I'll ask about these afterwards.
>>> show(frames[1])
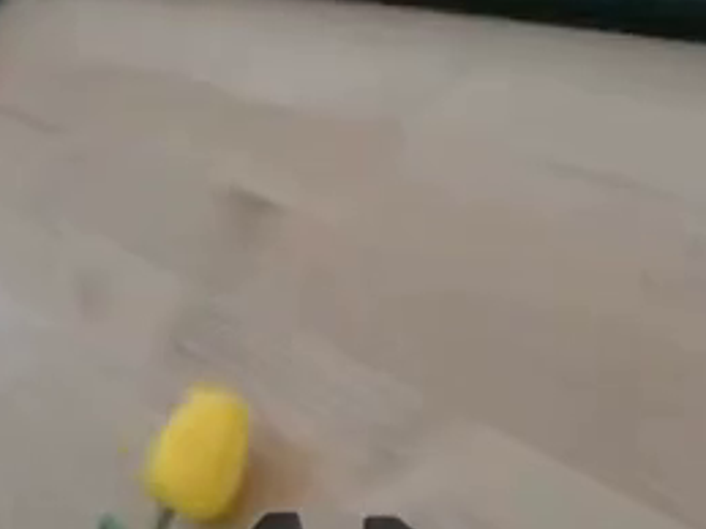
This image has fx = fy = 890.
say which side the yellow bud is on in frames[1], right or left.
left

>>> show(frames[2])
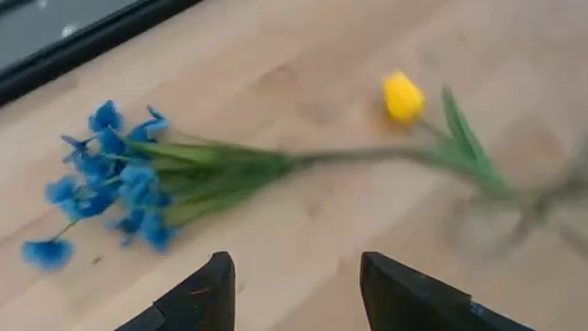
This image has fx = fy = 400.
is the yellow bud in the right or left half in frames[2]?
right

